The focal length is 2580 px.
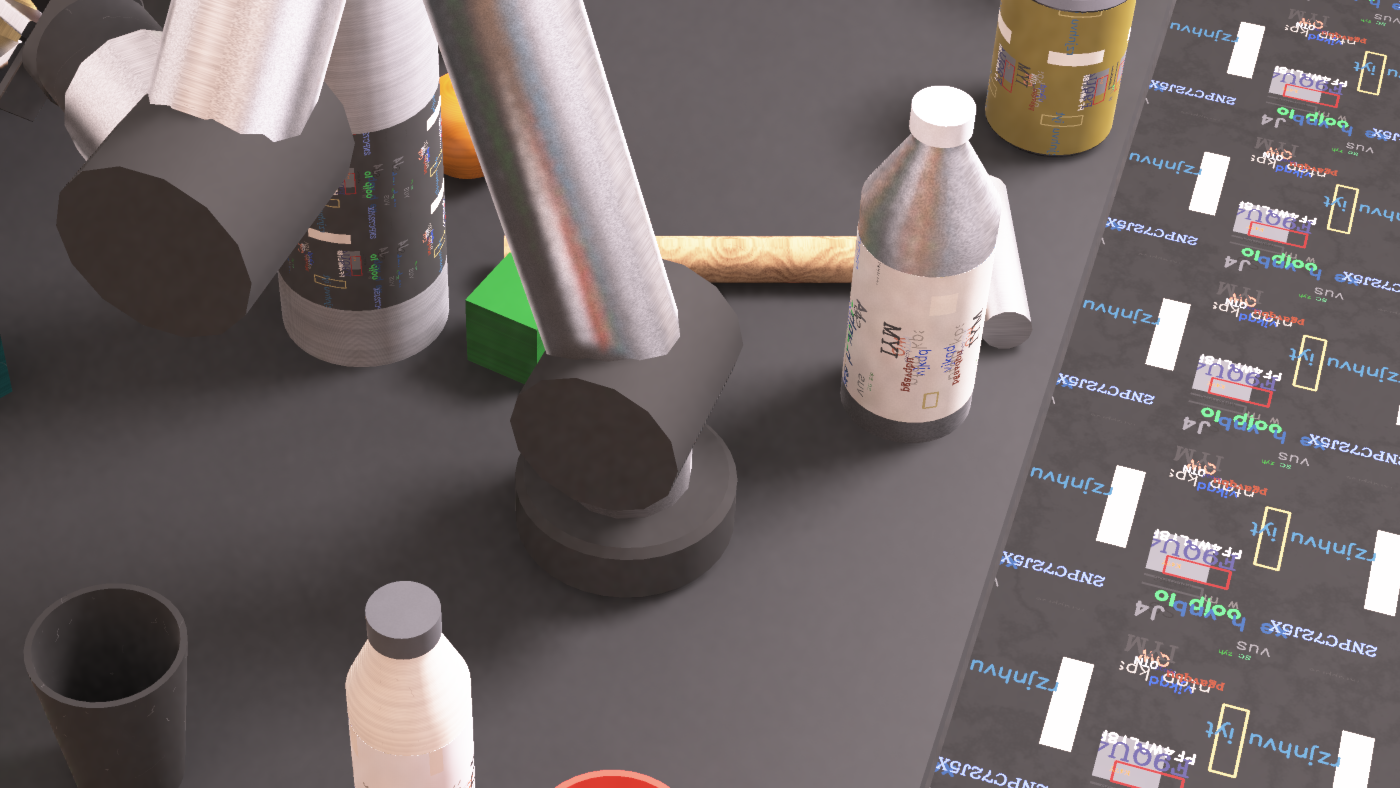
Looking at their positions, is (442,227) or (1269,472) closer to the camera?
(442,227)

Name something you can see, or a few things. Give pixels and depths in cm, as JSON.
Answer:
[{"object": "cup", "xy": [112, 665], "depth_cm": 113.8}]

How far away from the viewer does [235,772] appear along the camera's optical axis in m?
1.154

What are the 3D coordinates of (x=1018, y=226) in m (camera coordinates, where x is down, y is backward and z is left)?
(-0.093, -1.437, -0.177)

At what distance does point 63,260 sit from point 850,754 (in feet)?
1.704

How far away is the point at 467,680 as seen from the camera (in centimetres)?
105.7

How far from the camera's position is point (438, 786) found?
1.071 meters

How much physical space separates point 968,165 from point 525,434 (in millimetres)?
244

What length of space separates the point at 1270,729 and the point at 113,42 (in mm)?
1459

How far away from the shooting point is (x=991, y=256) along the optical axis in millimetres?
1250

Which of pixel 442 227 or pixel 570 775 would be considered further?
pixel 442 227

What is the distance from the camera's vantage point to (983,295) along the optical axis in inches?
49.77

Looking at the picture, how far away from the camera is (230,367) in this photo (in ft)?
4.380

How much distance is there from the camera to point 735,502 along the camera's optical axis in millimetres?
1254

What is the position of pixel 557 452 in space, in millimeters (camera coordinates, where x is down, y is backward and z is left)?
(27, -1185, 65)

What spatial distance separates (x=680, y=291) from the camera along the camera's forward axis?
3.914ft

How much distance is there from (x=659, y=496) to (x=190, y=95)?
1.044 ft

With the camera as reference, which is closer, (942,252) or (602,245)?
(602,245)
